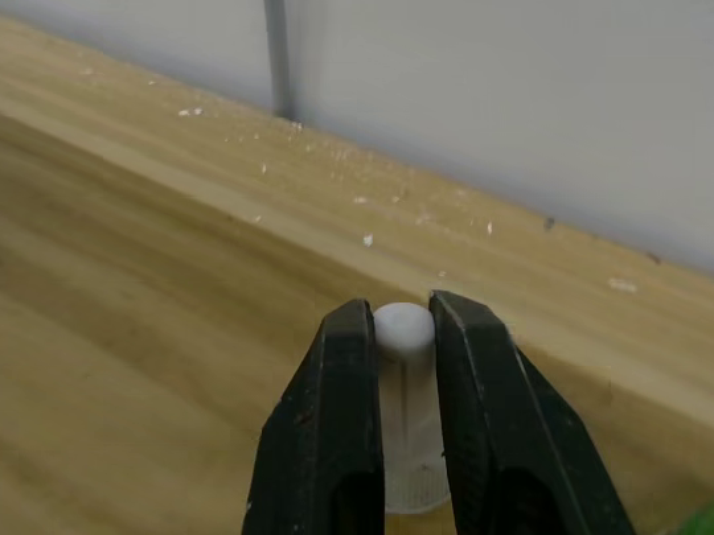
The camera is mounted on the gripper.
Input: In this image, which is closer: the point at (106, 77) or the point at (582, 341)? Answer in a sentence.
Output: The point at (106, 77) and the point at (582, 341) differ in depth, and the closer of them is the point at (582, 341).
Input: depth from camera for the point at (102, 19)
Answer in a sentence.
Output: Looking through the camera, the point at (102, 19) is about 234 millimetres away.
Input: From the camera's point of view, which is nearer: the point at (183, 115) or the point at (228, 266)? Answer in a sentence.
Output: Looking at the point at (183, 115) and the point at (228, 266), what sits nearer the lens is the point at (228, 266).
Input: The point at (106, 77) from the point at (228, 266), distance? Answer in a sentence.
Output: Measured point to point, the point at (106, 77) and the point at (228, 266) are 126 millimetres apart.
Input: Hey, which is nearer the camera, the point at (73, 131) or the point at (61, 345)? Answer in a sentence.
Output: The nearer to the camera, of the point at (73, 131) and the point at (61, 345), is the point at (61, 345).
Input: What is the direct line distance between the point at (61, 345) and the point at (102, 19)? Answer in a sentence.
Output: Between the point at (61, 345) and the point at (102, 19), the distance is 174 millimetres.
Input: Estimate, in the real 3D scene, the distance from the point at (73, 131) to the point at (582, 341). Answer in a sentence.
Output: In the real scene, the point at (73, 131) and the point at (582, 341) are separated by 192 millimetres, point to point.
